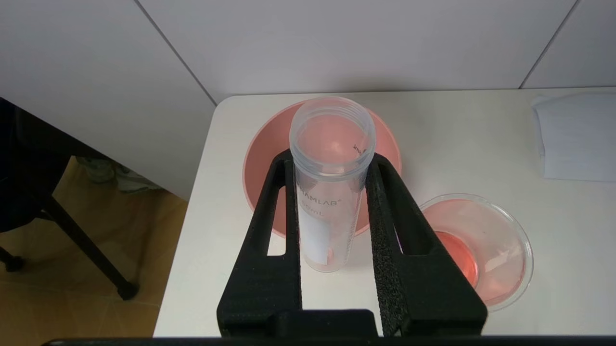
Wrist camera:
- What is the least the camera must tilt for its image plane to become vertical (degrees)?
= 64
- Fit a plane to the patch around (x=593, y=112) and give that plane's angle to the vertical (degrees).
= 87
